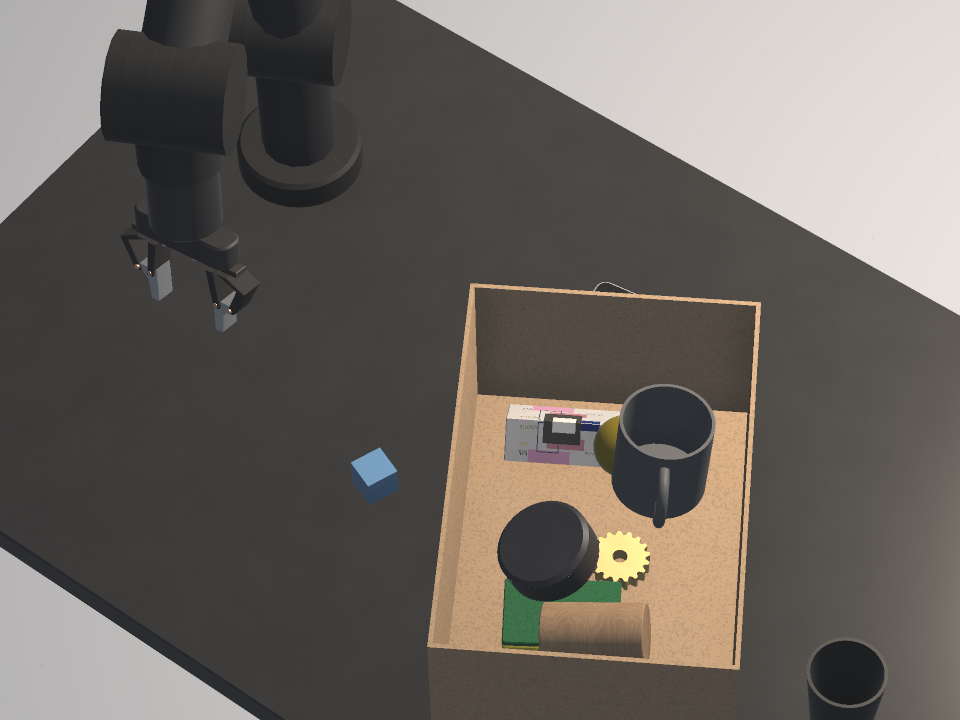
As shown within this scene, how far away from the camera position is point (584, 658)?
2.896 meters

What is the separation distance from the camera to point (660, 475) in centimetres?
299.7

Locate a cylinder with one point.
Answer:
[596, 628]

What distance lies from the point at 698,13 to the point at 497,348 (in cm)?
128.6

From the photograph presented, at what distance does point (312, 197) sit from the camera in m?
3.379

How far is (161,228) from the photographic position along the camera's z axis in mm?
2899

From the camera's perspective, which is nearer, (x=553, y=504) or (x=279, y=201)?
(x=553, y=504)

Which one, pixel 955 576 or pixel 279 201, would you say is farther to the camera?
pixel 279 201

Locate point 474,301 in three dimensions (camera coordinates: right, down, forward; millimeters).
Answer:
(-5, -53, 3132)

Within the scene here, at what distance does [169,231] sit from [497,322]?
1.274 ft

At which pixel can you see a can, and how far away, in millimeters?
[548, 551], 3016 millimeters

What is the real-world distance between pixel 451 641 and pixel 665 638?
0.190 meters

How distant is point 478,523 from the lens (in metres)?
3.174

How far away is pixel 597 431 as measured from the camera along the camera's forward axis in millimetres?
3136

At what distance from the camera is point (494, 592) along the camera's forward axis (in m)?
3.131

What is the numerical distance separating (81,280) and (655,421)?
61.2 centimetres

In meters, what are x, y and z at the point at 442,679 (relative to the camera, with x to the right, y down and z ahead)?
(-0.032, 0.270, 2.945)

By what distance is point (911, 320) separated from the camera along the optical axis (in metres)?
3.303

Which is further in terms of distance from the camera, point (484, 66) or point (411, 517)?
point (484, 66)
